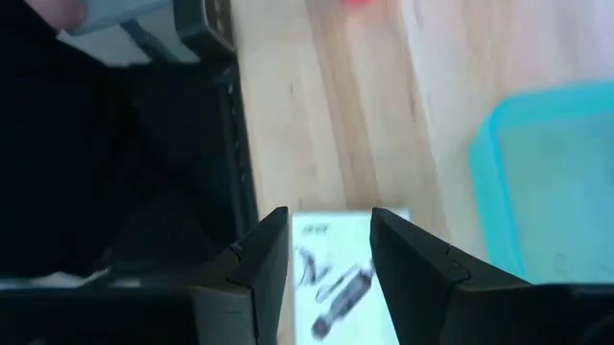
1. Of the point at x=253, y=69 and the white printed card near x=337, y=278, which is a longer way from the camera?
The point at x=253, y=69
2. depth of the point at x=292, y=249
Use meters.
Around 0.24 m
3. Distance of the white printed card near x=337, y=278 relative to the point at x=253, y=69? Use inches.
Around 7 in
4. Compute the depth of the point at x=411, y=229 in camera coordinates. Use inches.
Around 3 in
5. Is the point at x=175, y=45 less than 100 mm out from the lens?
No
